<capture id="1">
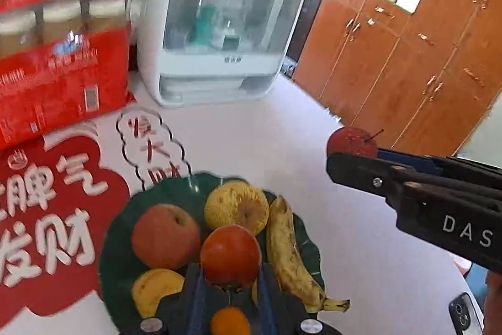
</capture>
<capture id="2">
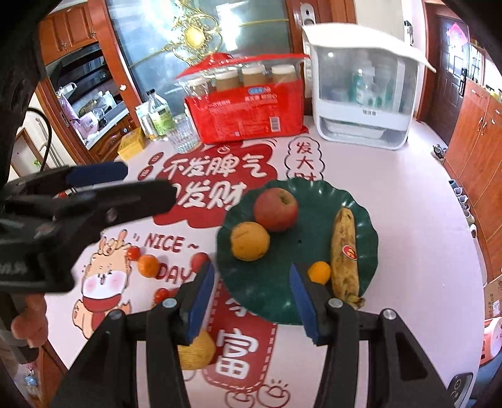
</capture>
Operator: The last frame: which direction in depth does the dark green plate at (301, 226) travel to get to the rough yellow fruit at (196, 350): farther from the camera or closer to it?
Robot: Closer.
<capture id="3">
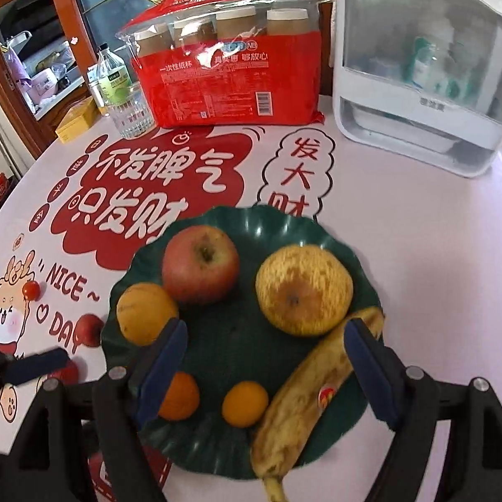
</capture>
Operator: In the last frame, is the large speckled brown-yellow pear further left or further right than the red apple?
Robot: Right.
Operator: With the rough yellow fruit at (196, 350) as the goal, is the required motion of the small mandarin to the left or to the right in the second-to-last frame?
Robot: Left.
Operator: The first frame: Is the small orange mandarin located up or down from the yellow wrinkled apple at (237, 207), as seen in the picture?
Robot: Down.
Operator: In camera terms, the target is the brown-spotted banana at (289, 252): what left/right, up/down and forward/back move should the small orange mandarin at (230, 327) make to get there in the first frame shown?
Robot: Right: 0.064 metres, up: 0.056 metres, forward: 0.060 metres.
